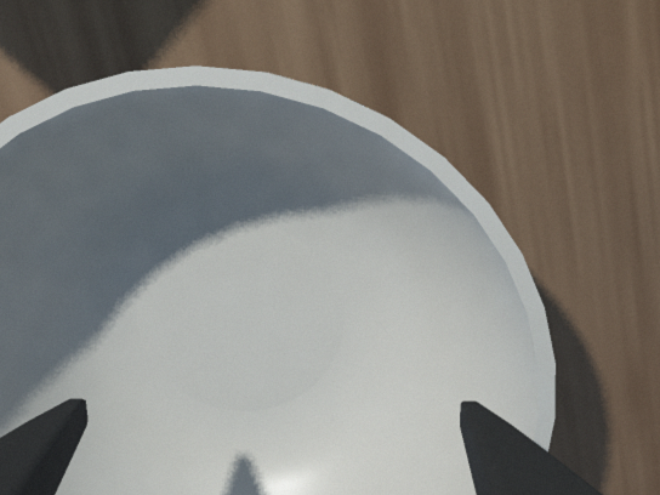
[request] is the bowl at x=217, y=323 nearer to camera compared to the spot at x=197, y=125
True or false?
[reply] False.
[request] Tell me the distance from the camera to the spot at x=556, y=100.
[reply] 169mm.
[request] What depth does the camera see the spot at x=607, y=444 at?
[reply] 196mm.
[request] Compare the spot at x=390, y=323 with the spot at x=316, y=136: which one is closer to the camera?
[reply] The spot at x=316, y=136.
